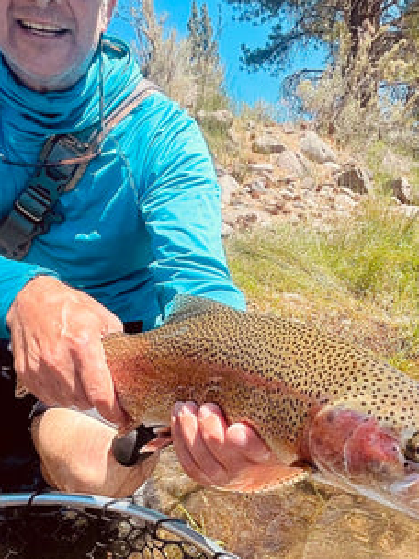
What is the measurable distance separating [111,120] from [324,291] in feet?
12.2

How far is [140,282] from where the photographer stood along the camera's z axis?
2909mm

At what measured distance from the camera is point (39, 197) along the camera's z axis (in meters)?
2.67

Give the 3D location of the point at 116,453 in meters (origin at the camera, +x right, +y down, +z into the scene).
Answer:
(-0.36, 0.69, 2.12)

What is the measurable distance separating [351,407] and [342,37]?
1367 cm

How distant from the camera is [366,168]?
10.6 metres

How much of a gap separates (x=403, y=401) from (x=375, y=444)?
14 cm

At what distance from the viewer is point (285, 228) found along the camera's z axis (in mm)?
7466

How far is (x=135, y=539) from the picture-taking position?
1.96 m

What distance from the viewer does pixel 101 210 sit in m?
2.74

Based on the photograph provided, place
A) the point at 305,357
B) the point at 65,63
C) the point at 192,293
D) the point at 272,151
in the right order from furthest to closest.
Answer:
the point at 272,151 > the point at 65,63 > the point at 192,293 > the point at 305,357

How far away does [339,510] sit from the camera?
2799 mm

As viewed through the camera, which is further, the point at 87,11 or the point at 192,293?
the point at 87,11

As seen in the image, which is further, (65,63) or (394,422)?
(65,63)

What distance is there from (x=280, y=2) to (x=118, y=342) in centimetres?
1612

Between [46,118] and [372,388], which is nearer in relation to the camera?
[372,388]

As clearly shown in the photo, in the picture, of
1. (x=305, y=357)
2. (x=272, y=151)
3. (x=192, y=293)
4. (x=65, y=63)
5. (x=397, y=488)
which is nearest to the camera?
(x=397, y=488)

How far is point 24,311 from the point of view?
187 centimetres

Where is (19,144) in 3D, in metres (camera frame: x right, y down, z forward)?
(-0.88, -0.60, 2.72)

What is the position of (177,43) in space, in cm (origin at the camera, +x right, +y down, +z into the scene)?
(-65, -451, 1193)

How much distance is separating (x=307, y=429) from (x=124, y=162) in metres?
1.64

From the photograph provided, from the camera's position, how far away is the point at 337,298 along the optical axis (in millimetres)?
5925

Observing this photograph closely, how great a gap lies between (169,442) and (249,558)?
89 centimetres
